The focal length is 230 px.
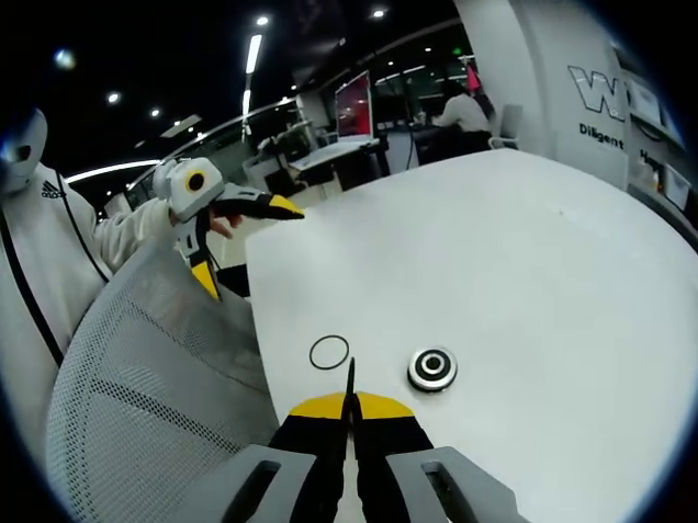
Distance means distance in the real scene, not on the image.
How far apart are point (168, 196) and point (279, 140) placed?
11.146ft

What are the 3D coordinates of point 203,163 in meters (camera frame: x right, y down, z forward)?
(-0.177, -0.122, 0.225)

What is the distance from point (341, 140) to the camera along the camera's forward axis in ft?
2.798

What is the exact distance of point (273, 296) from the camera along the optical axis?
0.334 m

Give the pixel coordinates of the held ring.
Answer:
(350,377)

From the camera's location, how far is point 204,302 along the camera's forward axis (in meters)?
0.277

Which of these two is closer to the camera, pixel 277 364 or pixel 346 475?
pixel 346 475

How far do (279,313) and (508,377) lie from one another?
28.4 centimetres

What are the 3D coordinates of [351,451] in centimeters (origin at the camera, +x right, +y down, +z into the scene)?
(0.1, 15.2, 14.1)

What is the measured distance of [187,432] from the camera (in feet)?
0.388

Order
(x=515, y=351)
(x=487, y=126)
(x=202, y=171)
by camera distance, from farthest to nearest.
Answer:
1. (x=487, y=126)
2. (x=202, y=171)
3. (x=515, y=351)

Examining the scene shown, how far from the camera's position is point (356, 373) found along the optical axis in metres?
0.204

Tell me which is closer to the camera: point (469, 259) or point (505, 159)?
point (469, 259)

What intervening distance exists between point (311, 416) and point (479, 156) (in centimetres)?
95.9

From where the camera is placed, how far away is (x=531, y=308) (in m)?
0.198

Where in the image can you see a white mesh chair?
(141,372)

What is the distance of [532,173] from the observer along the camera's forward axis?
51.6 cm

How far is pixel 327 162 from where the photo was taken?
0.622m

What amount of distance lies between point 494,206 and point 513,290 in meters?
0.241
